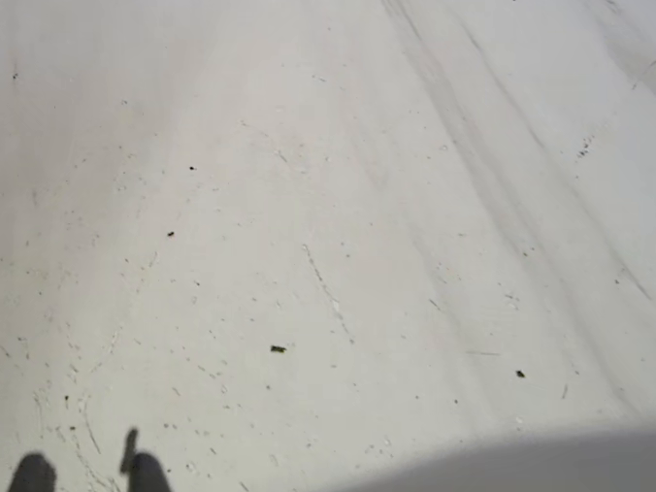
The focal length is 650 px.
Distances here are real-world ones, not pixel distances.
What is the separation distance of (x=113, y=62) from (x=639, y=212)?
1.013ft

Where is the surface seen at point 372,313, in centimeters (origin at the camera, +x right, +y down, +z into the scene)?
(1.6, 2.8, 34.0)

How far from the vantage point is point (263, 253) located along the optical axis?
1.152 feet

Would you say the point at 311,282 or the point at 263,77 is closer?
the point at 311,282

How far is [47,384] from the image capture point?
0.289 metres

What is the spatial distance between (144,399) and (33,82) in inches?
9.25

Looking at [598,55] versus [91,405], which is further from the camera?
[598,55]

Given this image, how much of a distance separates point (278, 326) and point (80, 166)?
148 millimetres

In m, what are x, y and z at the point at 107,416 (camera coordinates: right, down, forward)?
(-0.095, 0.071, 0.287)

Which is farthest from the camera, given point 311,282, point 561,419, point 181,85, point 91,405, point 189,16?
point 189,16

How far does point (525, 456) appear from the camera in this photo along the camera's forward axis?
0.085m

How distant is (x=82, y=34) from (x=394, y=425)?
0.323m

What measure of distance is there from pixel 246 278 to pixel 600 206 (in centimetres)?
18.4

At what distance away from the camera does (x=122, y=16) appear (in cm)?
46.9

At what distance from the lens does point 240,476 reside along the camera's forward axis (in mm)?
283

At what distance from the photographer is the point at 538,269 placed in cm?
36.9

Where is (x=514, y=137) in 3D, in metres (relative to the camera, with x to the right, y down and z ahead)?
(0.099, -0.061, 0.428)

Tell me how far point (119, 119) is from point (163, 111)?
0.029 metres

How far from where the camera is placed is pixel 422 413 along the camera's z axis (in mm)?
314

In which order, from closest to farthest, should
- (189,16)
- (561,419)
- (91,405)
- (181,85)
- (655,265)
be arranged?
(91,405) → (561,419) → (655,265) → (181,85) → (189,16)

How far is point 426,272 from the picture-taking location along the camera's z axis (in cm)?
35.9

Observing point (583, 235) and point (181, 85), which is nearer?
point (583, 235)

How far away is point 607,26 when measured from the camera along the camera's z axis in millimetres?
505
